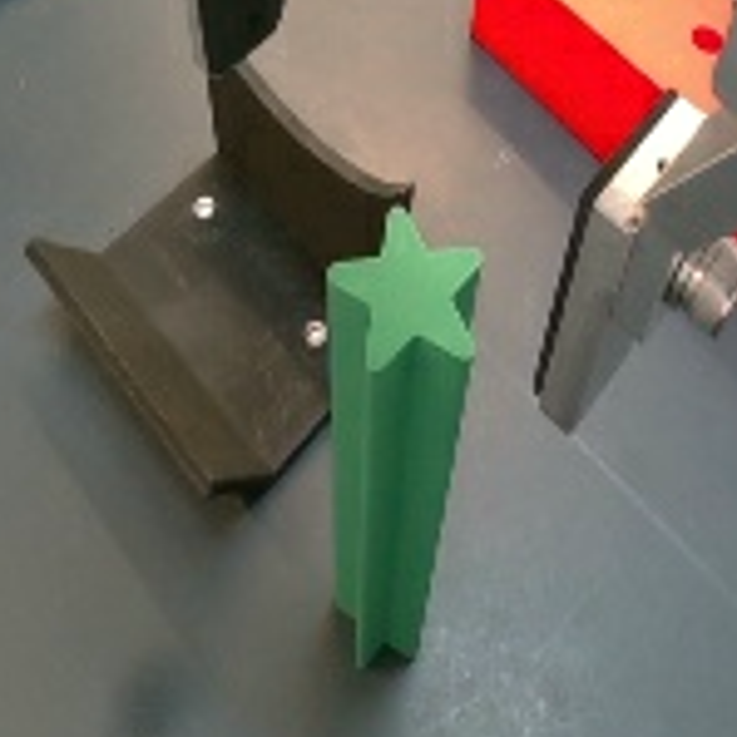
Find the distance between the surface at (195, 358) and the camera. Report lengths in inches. 13 in
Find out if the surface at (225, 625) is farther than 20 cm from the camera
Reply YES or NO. YES
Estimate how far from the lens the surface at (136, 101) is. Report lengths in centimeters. 40 cm
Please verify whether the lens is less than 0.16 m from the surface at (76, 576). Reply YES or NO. NO
